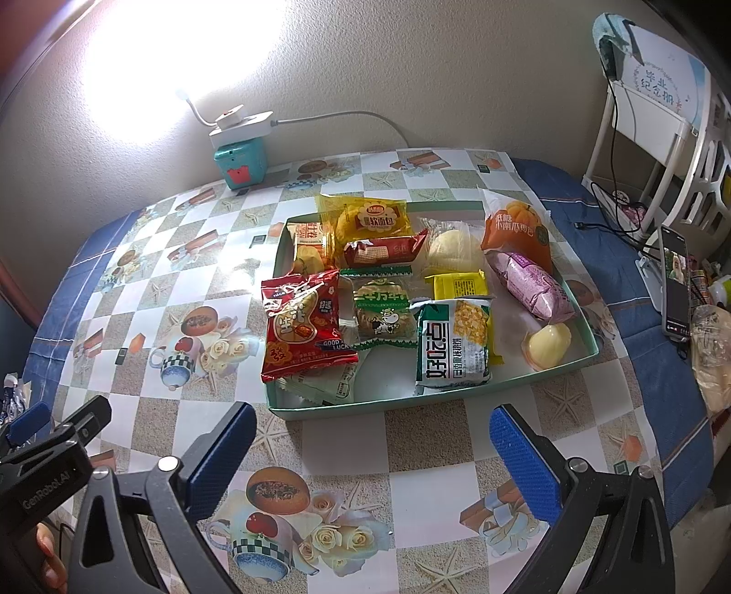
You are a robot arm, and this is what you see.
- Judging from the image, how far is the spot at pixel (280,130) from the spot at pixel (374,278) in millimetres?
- 399 millimeters
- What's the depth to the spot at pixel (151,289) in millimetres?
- 316 millimeters
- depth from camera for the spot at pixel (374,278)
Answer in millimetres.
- 256 millimeters
